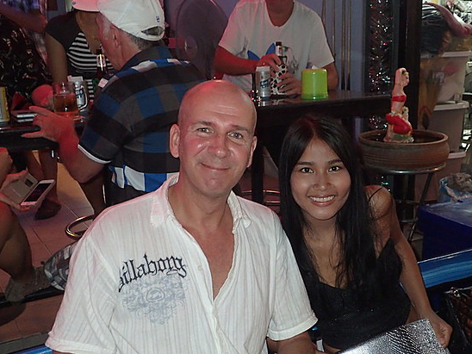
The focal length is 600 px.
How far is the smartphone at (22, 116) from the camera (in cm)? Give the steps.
Edge pixels: (11, 115), (36, 115)
Actual size across the line of sight ≈ 8.2 cm
Size in the image = 36 − 11 = 25 px
Depth = focal length × actual size ÷ size in the image = 600 × 8.2 ÷ 25 = 196.8 cm
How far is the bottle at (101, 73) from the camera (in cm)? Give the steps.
Edge pixels: (100, 49), (95, 97)
Actual size across the line of sight ≈ 18.1 cm
Size in the image = √((100 − 95)² + (97 − 49)²) = 48 px
Depth = focal length × actual size ÷ size in the image = 600 × 18.1 ÷ 48 = 226.2 cm
